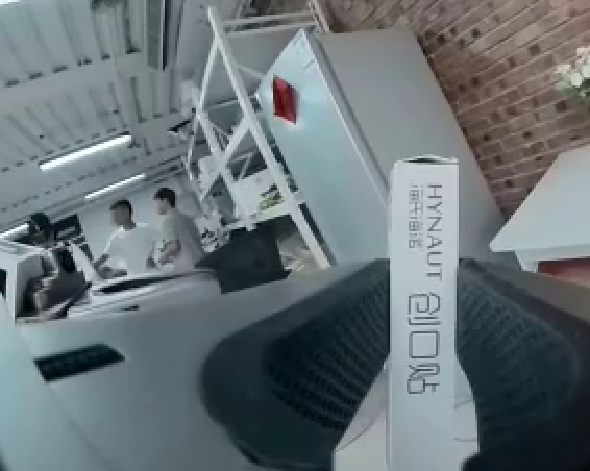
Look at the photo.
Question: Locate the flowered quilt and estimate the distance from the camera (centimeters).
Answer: Not found.

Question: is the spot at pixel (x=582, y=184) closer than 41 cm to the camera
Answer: Nope.

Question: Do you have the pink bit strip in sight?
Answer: Nope.

